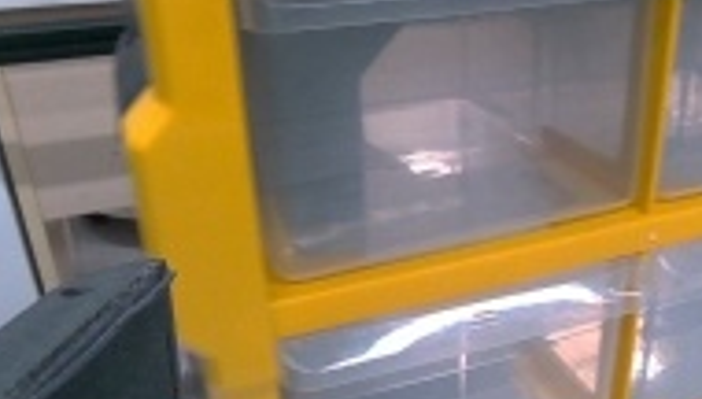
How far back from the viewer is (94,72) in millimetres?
1334

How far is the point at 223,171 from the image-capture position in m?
0.182

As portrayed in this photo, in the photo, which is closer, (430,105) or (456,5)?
(456,5)

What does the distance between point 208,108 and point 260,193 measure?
3.4cm

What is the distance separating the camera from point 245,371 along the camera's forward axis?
0.208 meters

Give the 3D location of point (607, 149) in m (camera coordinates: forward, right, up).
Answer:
(0.233, 0.077, 0.015)

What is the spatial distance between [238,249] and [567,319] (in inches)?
4.13

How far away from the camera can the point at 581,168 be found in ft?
0.763

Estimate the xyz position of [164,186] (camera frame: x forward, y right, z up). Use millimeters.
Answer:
(179, -39, 3)

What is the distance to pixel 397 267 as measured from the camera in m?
0.223

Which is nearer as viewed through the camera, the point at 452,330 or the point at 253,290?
the point at 253,290

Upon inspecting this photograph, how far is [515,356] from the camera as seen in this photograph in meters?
0.248

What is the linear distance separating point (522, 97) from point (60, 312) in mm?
159

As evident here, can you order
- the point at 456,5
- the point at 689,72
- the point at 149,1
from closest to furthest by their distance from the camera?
the point at 149,1 → the point at 456,5 → the point at 689,72

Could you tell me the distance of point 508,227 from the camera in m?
0.233

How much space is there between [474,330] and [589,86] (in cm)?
7.7

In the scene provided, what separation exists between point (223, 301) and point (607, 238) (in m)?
0.116

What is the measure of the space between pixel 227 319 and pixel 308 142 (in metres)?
0.048

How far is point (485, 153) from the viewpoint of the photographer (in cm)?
22.1

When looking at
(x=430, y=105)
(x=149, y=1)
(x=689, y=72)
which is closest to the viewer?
(x=149, y=1)

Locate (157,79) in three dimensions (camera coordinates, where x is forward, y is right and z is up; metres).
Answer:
(0.174, -0.039, 0.025)

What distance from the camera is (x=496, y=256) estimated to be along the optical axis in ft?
0.746

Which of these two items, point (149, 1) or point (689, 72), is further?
point (689, 72)
